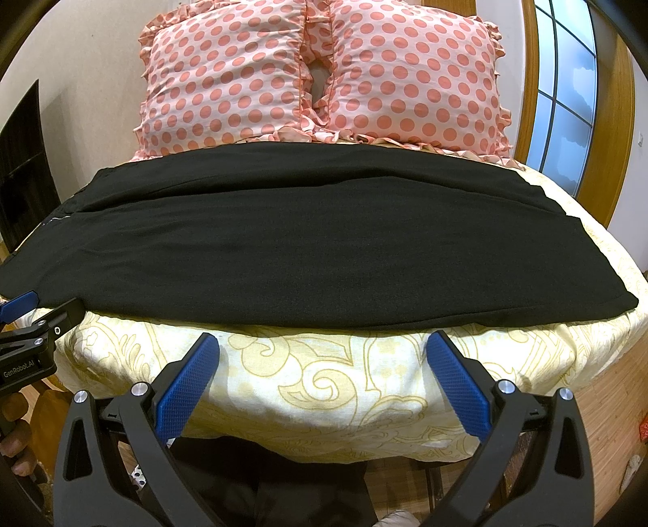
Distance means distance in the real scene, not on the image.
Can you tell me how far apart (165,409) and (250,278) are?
90 mm

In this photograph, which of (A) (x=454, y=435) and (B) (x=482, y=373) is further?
(A) (x=454, y=435)

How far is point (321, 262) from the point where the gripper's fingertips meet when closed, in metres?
0.04

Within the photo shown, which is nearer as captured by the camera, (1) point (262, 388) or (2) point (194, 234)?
(1) point (262, 388)

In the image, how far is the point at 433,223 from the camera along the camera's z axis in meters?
0.18

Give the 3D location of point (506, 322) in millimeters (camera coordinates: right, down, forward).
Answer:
(104, 33, 112)

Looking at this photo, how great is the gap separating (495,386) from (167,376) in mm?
112

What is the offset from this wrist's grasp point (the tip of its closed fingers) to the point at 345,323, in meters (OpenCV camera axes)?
(0.009, -0.009, -0.016)

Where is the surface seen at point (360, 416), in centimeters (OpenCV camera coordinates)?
(1.5, 6.3, 8.9)

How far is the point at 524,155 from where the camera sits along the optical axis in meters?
0.57

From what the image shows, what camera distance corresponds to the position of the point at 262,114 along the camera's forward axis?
414mm

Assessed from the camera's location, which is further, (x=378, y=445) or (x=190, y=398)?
(x=378, y=445)

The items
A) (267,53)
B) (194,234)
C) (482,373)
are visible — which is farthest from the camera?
(267,53)

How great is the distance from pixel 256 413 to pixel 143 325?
8.4cm

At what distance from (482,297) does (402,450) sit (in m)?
0.09

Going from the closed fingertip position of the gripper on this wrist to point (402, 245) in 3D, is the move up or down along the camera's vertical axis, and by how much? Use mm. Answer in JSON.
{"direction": "up", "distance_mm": 49}

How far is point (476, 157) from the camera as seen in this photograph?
0.39m

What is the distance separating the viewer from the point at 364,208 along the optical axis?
0.647 feet

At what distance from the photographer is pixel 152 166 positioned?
1.166 ft

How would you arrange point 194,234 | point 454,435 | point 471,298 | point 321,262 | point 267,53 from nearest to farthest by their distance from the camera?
point 454,435
point 471,298
point 321,262
point 194,234
point 267,53

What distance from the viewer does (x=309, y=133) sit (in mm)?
409

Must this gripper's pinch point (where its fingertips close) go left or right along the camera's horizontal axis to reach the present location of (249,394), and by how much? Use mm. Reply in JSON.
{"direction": "left", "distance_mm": 33}

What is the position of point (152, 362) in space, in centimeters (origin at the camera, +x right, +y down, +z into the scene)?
(-8.7, 5.0, 9.9)

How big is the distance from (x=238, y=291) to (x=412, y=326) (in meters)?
0.09

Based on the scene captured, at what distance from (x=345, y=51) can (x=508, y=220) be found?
434mm

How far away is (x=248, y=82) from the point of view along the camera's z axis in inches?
15.22

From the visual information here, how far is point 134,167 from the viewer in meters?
0.38
